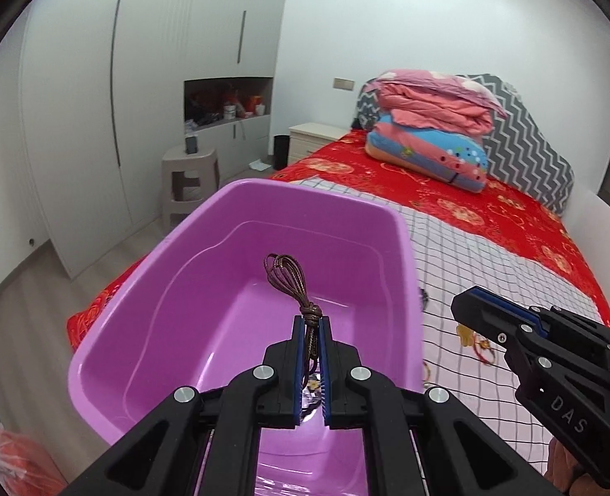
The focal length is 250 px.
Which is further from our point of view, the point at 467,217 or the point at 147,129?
the point at 147,129

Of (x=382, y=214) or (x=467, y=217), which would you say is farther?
(x=467, y=217)

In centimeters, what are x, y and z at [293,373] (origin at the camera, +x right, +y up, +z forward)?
(-0.4, -4.2, 7.8)

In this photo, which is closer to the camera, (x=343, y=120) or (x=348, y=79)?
(x=348, y=79)

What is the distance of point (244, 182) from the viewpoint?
34.7 centimetres

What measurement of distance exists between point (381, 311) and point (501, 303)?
17.5 cm

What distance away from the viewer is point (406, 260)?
0.24 meters

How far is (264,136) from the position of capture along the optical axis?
2.21 m

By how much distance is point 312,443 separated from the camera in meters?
0.24

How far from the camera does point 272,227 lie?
0.38m

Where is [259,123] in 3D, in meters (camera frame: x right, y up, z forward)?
(-0.410, 1.120, 2.066)

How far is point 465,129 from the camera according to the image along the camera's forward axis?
0.92 metres

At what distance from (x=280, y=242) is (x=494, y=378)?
1.499 feet

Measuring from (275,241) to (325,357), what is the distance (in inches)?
12.45

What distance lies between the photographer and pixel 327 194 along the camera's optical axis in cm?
34.0

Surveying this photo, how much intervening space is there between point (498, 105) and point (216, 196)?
1312mm

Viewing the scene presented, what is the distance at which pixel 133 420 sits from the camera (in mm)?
146
